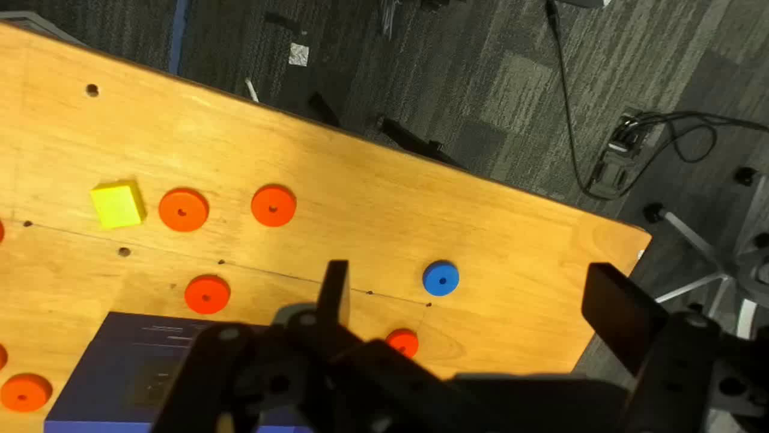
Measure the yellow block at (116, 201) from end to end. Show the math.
Real size ~ 3.5 cm
Edges: (113, 182), (121, 227)
Apparent size = sqrt((121 - 113)**2 + (227 - 182)**2) = 46 px
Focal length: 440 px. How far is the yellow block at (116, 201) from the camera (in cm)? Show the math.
Depth = focal length * real size / apparent size = 440 * 3.5 / 46 = 33.5 cm
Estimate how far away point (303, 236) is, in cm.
40.0
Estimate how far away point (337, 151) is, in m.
0.376
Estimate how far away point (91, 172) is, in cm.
34.0
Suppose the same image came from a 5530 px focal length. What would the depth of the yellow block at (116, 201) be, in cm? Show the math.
Depth = focal length * real size / apparent size = 5530 * 3.5 / 46 = 420.8 cm
